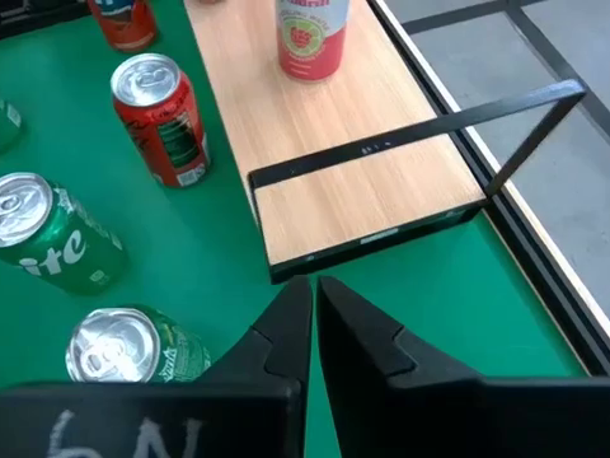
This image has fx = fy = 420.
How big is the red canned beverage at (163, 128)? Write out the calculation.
Actual span ~ 12.3 cm
Edges: (139, 54), (183, 186)
Apparent span = sqrt((183 - 139)**2 + (186 - 54)**2) = 139 px
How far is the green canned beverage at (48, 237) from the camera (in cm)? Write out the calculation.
Actual span ~ 5.8 cm
Edges: (20, 268), (79, 204)
Apparent span = sqrt((79 - 20)**2 + (268 - 204)**2) = 87 px
Distance from the camera = focal length * actual span / apparent span = 420 * 5.8 / 87 = 28.0 cm
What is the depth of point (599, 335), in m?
0.33
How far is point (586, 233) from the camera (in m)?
1.24
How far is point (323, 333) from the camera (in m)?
0.10
